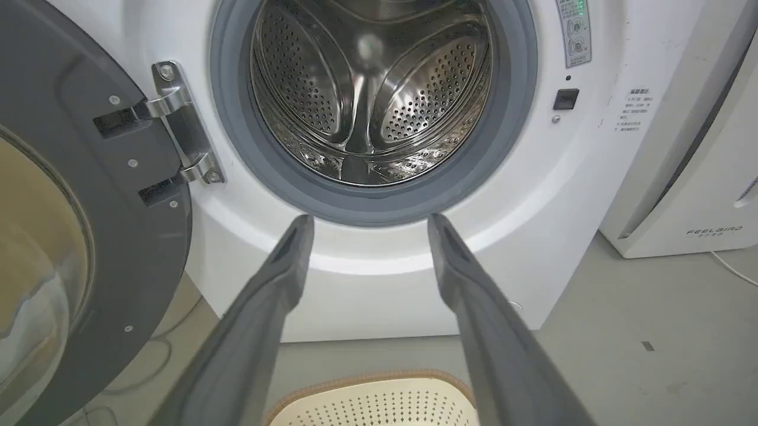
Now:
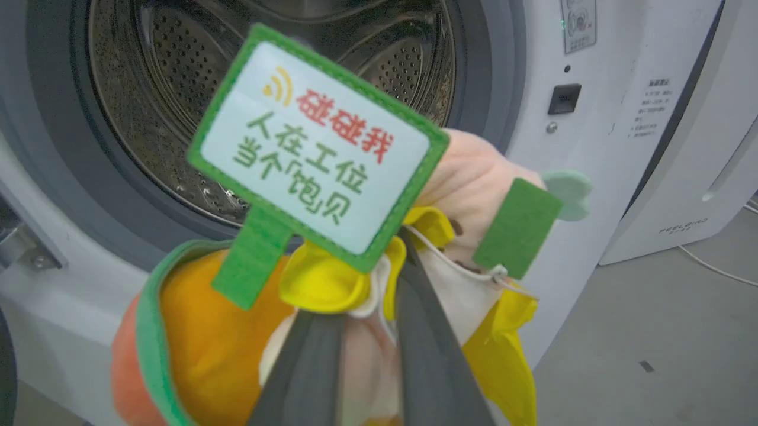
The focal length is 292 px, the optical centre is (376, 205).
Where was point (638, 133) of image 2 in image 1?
[623, 128]
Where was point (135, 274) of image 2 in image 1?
[264, 193]
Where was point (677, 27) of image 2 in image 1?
[653, 52]
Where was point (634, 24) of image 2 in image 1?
[617, 49]
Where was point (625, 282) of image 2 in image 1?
[645, 276]
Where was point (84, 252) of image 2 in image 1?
[238, 174]
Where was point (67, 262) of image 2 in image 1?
[227, 180]
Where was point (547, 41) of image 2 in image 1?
[552, 59]
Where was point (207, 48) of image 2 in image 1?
[300, 40]
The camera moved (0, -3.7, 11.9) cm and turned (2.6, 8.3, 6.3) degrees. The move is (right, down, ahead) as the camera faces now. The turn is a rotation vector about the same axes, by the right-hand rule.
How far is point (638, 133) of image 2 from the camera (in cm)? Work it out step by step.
In image 1: (623, 128)
Lens distortion: too large to triangulate
Estimated depth ≈ 22.9 cm
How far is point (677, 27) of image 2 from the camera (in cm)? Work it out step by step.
In image 1: (653, 52)
Lens distortion: too large to triangulate
Estimated depth ≈ 18.4 cm
